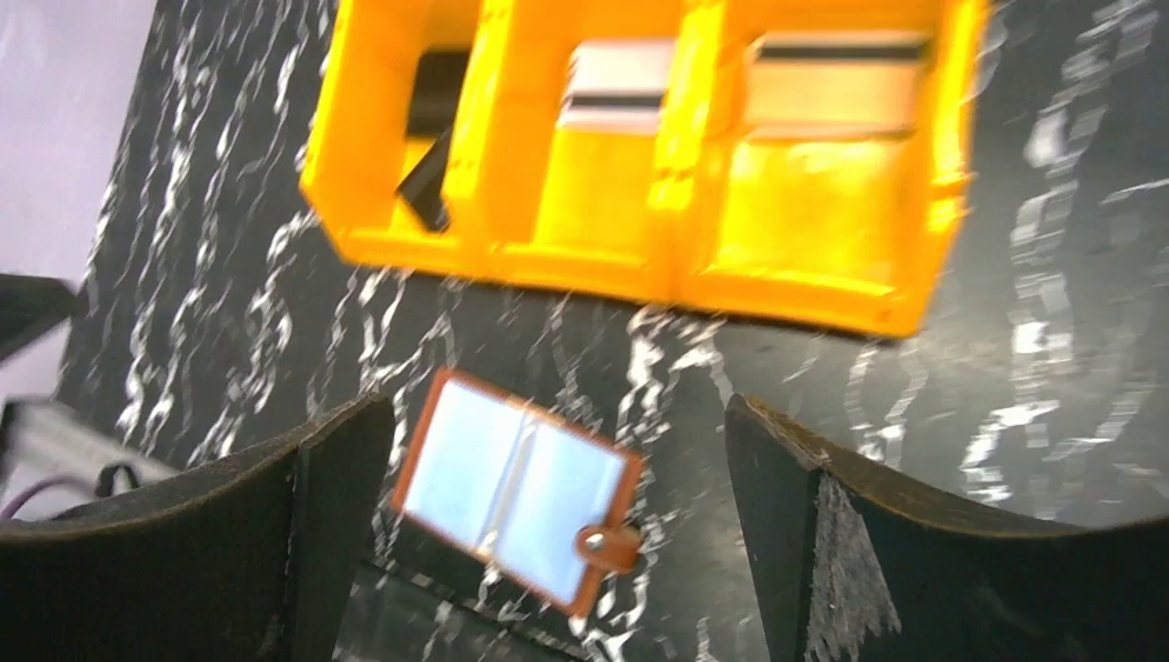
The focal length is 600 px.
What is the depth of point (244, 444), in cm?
47.7
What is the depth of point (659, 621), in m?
0.343
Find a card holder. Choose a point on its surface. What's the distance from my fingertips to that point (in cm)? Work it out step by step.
Where the fingertips would meet: pixel (553, 408), depth ≈ 14.9 cm
Card holder: pixel (517, 486), depth ≈ 37.6 cm
Forward = object depth - fingertip depth = 37.6 - 14.9 = 22.7 cm
Right of the fingertips ≈ -3.5 cm
Down from the fingertips ≈ 7.6 cm
Straight-line distance = sqrt(forward^2 + right^2 + down^2) = sqrt(22.7^2 + (-3.5)^2 + 7.6^2) = 24.2 cm
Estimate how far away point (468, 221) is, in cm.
34.5
